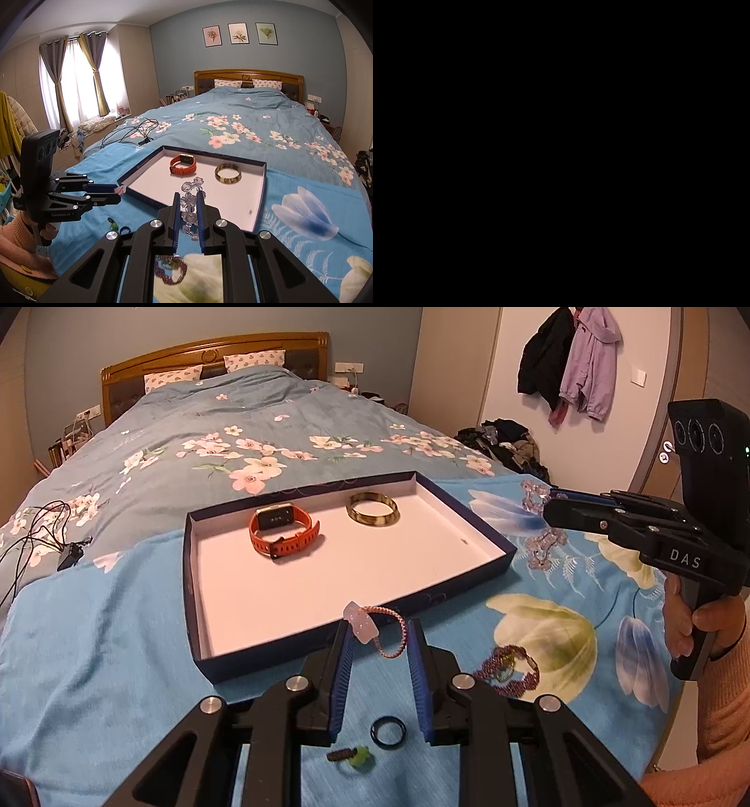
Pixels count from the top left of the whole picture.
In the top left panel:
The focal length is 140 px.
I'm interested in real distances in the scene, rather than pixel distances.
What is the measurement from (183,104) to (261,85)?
1.141 metres

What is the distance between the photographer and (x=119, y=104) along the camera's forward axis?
2450mm

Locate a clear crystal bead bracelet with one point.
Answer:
(190,202)

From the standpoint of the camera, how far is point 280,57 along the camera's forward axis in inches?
52.16

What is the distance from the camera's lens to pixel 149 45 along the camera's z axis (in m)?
2.177

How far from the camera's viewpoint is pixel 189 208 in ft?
0.400

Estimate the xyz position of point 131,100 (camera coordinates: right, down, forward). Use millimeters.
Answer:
(-1039, -1122, 2322)

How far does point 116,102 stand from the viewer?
2.405 m

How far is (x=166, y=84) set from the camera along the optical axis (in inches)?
103.56

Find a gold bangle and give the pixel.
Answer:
(228,174)

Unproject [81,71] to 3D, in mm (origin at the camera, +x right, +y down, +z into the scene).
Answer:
(-1834, -1572, 1598)

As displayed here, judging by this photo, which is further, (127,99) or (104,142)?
(127,99)

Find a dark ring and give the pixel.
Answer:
(125, 231)

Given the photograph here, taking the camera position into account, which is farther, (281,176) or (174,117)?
(174,117)

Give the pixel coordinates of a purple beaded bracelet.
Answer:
(171, 268)

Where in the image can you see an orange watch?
(183, 164)

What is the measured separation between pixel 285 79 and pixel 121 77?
267.0 cm

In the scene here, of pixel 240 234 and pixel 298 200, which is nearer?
pixel 240 234

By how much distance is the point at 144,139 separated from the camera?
0.791 meters

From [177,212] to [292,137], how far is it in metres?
0.846

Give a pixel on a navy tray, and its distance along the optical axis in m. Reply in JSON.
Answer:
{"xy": [161, 186], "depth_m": 0.318}

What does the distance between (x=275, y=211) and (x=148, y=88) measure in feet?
9.807

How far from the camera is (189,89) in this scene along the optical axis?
2.433 meters
